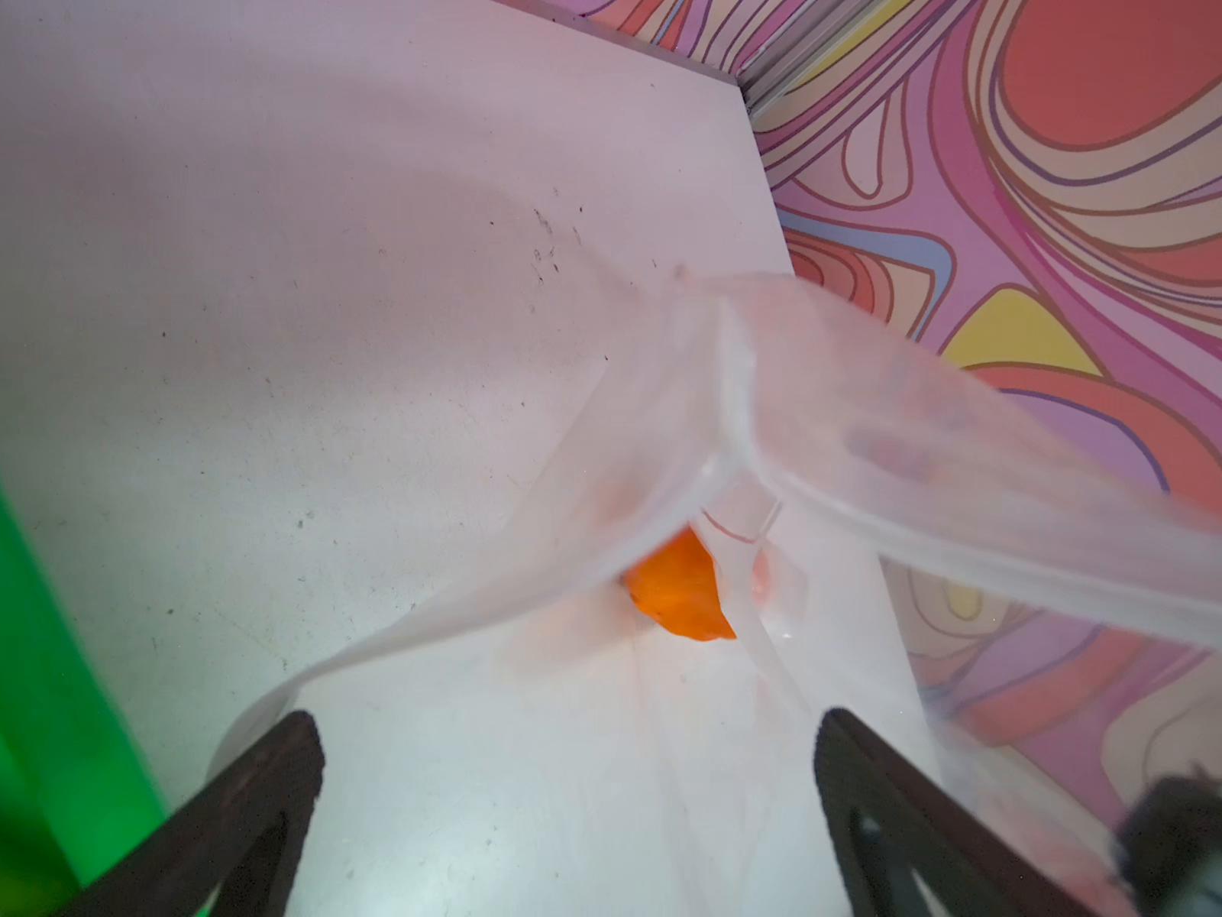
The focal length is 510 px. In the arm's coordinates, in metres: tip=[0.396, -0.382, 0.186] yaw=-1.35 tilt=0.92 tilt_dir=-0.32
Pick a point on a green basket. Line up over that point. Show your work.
Green basket: at (35, 775)
Spot straight below the gripper: (345, 668)
Gap right in the picture ≈ -0.081 m
Gap up in the picture ≈ -0.009 m
Picture right, in the arm's axes = (cos(yaw), sin(yaw)) = (cos(-1.35), sin(-1.35)) = (0.219, -0.976)
Picture up, in the arm's axes = (-sin(yaw), cos(yaw)) = (0.976, 0.219)
Move = gap right × picture right + gap up × picture up = -0.081 × (0.219, -0.976) + (-0.009) × (0.976, 0.219) = (-0.027, 0.077) m
Target = tip + move = (0.396, -0.382) + (-0.027, 0.077) = (0.369, -0.305) m
Length of the move = √((-0.027)² + 0.077²) = 0.082 m
Already lined up (within 0.02 m)? 0.082 ≥ 0.02, so no
